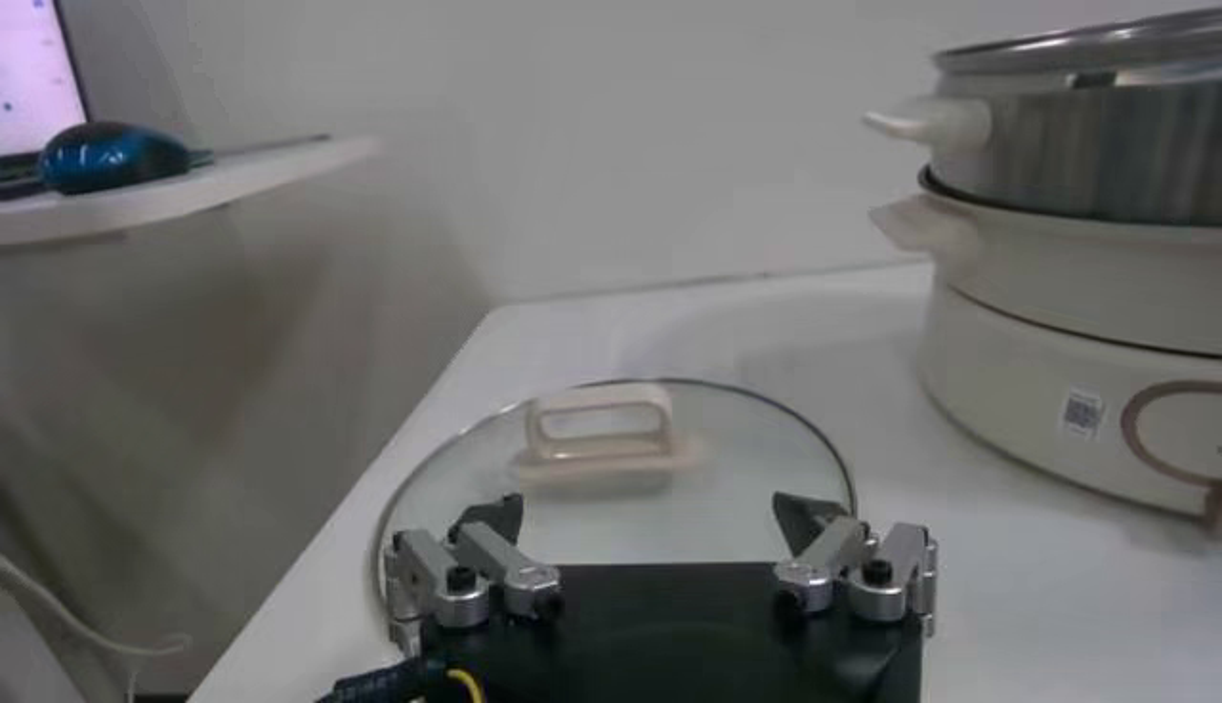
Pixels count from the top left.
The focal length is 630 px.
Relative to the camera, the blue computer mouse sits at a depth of thirty-eight centimetres.
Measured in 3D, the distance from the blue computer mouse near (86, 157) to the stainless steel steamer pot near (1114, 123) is fifty-four centimetres.
